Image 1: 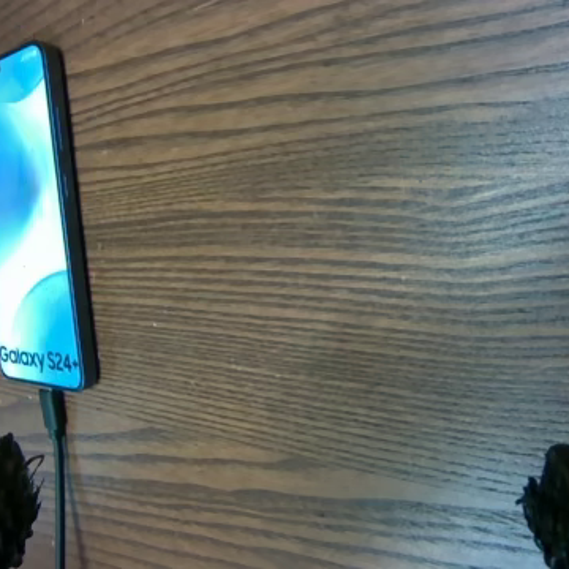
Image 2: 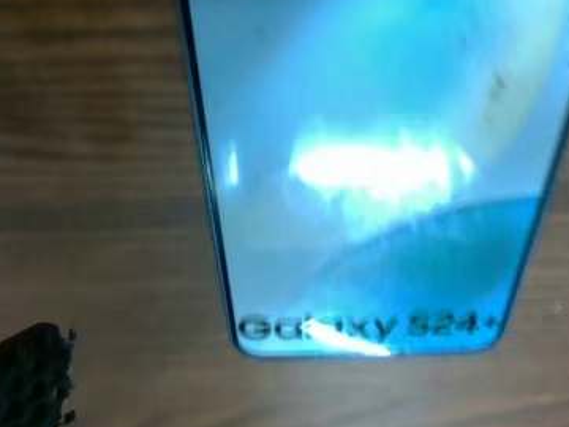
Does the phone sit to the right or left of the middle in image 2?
right
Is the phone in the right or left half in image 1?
left
